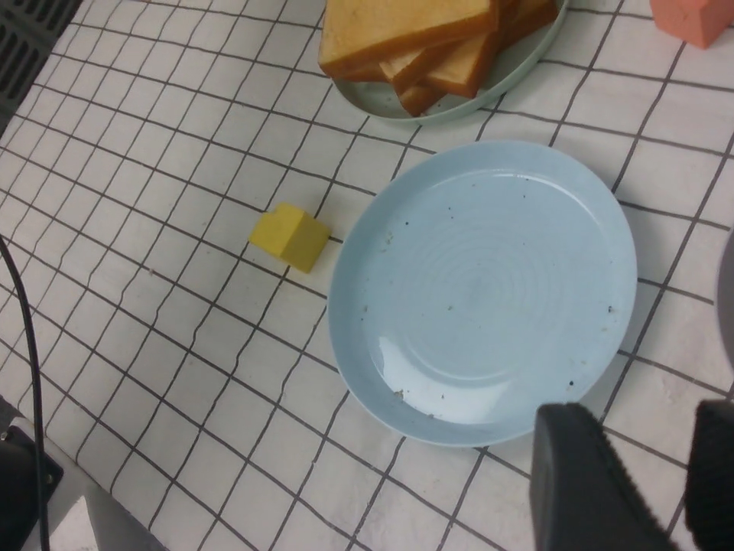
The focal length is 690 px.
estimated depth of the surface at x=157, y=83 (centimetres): 68
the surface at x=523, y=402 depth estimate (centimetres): 38
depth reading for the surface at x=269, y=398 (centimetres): 48
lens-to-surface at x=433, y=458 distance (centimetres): 40
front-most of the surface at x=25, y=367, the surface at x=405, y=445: surface at x=405, y=445
